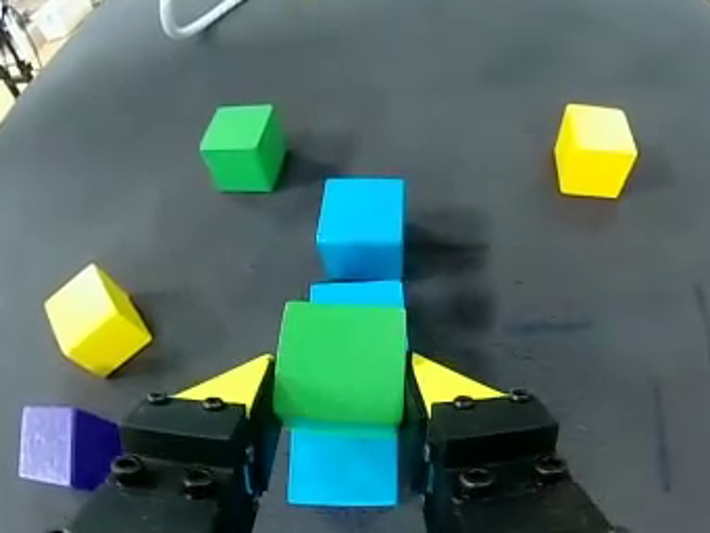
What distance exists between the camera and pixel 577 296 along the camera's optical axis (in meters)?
0.160

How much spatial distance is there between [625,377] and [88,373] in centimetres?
21.9

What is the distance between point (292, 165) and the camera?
8.42 inches

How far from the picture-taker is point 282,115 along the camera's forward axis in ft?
0.768

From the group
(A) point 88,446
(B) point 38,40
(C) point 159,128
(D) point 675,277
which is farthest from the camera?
(B) point 38,40

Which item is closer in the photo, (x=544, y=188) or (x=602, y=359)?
(x=602, y=359)

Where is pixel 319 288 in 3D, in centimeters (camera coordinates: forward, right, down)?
(14.3, -1.1, 0.7)

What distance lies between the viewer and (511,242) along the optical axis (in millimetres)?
176

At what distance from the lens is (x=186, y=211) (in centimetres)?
20.7

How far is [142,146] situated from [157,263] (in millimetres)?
90

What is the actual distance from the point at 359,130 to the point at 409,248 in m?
0.077

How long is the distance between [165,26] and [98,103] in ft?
0.260

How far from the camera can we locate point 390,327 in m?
0.107

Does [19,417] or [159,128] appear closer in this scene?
[19,417]

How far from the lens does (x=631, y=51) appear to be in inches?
9.23

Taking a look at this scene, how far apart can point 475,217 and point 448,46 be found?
136 millimetres

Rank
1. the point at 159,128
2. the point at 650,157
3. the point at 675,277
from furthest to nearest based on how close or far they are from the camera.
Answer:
the point at 159,128 > the point at 650,157 > the point at 675,277

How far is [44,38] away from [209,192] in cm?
313.7

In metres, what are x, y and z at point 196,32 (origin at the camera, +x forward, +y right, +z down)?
(0.298, -0.127, -0.182)

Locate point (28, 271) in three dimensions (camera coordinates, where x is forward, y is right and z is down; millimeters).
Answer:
(200, -184, 10)

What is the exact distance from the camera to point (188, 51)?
0.288 m

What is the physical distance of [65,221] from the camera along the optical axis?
215 millimetres

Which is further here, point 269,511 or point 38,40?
point 38,40
